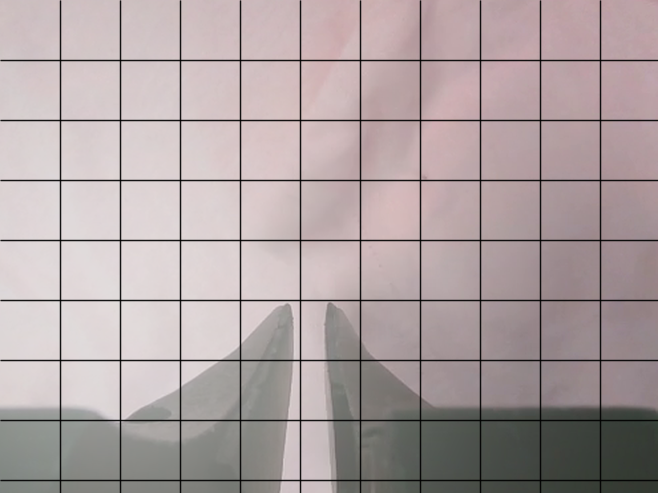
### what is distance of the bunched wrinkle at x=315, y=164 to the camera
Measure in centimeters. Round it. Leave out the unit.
15

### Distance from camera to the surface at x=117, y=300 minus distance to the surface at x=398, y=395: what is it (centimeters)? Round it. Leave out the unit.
11

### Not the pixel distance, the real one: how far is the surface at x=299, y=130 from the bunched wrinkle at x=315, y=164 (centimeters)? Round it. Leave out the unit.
1

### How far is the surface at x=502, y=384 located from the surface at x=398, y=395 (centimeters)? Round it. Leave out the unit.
10

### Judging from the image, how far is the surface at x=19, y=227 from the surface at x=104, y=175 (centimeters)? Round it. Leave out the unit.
5

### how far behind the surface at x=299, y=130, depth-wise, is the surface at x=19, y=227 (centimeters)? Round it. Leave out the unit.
4

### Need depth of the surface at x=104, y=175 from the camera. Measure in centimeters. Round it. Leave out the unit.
18

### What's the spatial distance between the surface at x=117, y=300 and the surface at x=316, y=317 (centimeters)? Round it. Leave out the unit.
8

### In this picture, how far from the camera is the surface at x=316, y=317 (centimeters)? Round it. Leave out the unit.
18

